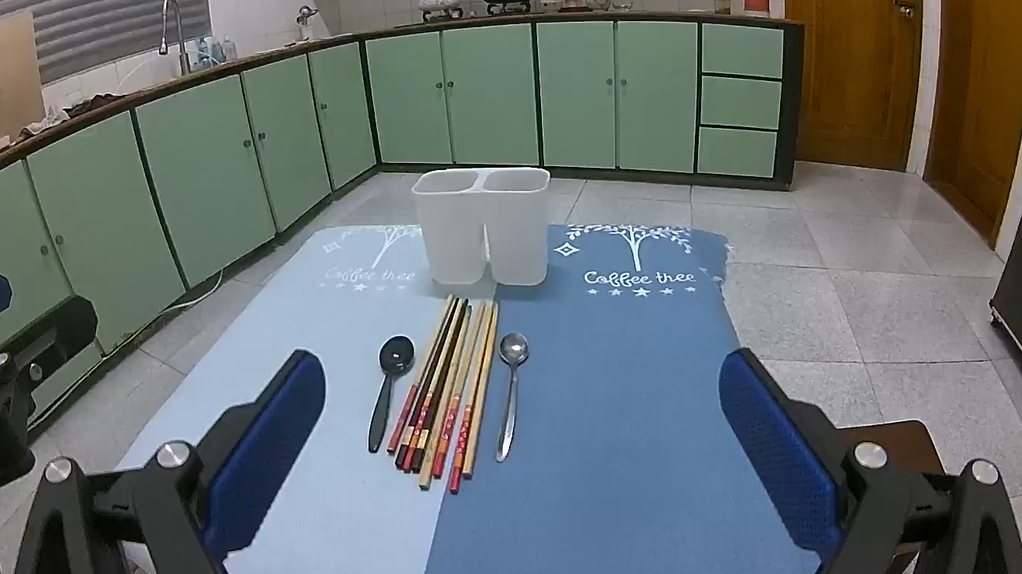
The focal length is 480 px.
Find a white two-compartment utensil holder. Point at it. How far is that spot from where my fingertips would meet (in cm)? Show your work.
Where the fingertips would meet: at (527, 354), depth: about 12.9 cm
White two-compartment utensil holder: at (467, 210), depth: about 52.4 cm
Ahead = object depth - fingertip depth = 52.4 - 12.9 = 39.5 cm
Right of the fingertips: about -6.2 cm
Down from the fingertips: about -5.0 cm
Distance = sqrt(ahead^2 + right^2 + down^2) = sqrt(39.5^2 + (-6.2)^2 + (-5.0)^2) = 40.3 cm
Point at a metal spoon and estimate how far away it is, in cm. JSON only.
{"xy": [514, 347], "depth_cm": 45.2}
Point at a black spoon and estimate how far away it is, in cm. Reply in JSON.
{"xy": [397, 351], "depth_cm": 44.5}
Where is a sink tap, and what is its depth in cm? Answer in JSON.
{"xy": [168, 2], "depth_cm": 140.4}
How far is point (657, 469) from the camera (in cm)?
31.6
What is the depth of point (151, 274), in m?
1.26
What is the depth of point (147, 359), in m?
1.16
